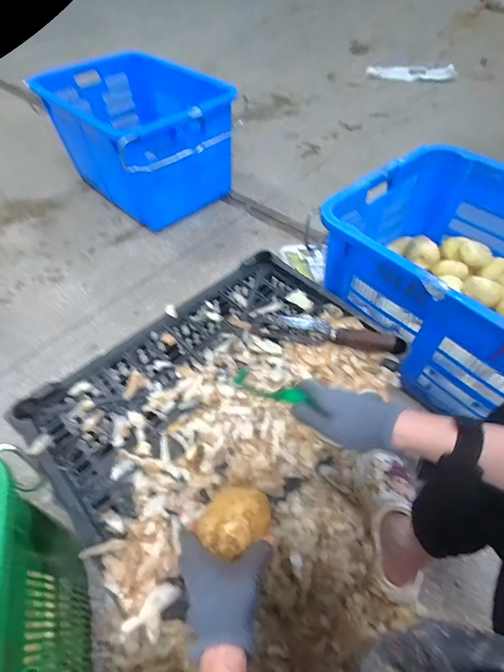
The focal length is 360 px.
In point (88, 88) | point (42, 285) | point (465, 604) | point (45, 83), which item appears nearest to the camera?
point (465, 604)

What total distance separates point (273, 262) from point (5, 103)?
5.960ft

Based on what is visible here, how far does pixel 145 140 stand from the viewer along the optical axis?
38.45 inches

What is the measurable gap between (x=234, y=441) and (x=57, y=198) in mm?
1429

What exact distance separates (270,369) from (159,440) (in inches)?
8.11

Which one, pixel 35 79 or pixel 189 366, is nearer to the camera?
pixel 189 366

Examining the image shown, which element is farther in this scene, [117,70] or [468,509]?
[117,70]

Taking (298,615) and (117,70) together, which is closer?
(298,615)

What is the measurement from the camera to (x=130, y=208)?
1.29m

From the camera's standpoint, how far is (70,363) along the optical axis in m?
0.95

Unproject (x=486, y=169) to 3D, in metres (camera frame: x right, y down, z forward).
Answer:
(0.520, -0.369, 0.798)

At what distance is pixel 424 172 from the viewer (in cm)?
95.2

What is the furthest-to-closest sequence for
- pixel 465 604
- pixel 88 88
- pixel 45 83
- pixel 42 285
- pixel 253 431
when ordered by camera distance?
pixel 88 88 → pixel 45 83 → pixel 42 285 → pixel 465 604 → pixel 253 431

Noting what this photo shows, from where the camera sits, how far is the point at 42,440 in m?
0.52

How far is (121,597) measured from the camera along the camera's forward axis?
39.7 cm

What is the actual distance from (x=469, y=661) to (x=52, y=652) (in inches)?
19.62

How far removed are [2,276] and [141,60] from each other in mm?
962

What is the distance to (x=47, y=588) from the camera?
0.49 meters

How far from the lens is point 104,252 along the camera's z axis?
3.949 ft

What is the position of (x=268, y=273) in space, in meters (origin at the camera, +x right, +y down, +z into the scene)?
(0.034, -0.130, 0.747)

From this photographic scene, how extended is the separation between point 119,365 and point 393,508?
556mm

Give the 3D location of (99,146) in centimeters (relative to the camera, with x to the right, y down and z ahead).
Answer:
(-48.2, -60.0, 113.4)

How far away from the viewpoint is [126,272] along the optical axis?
3.708 feet
